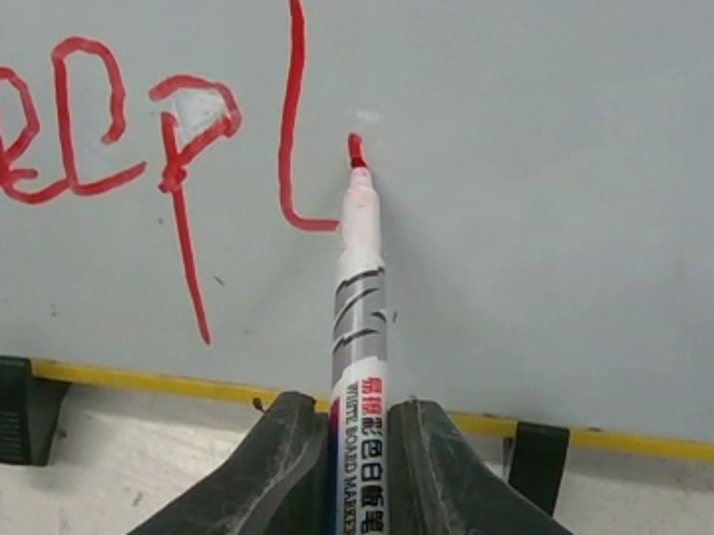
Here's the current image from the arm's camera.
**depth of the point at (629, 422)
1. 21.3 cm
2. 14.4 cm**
1

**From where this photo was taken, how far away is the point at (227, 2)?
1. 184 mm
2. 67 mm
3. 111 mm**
1

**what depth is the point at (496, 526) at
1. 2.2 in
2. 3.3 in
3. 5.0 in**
2

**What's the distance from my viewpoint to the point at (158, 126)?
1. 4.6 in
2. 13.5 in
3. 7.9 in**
3

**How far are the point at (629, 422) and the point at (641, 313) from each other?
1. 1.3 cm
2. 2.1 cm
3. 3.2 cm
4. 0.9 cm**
3

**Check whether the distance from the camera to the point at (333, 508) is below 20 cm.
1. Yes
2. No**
1

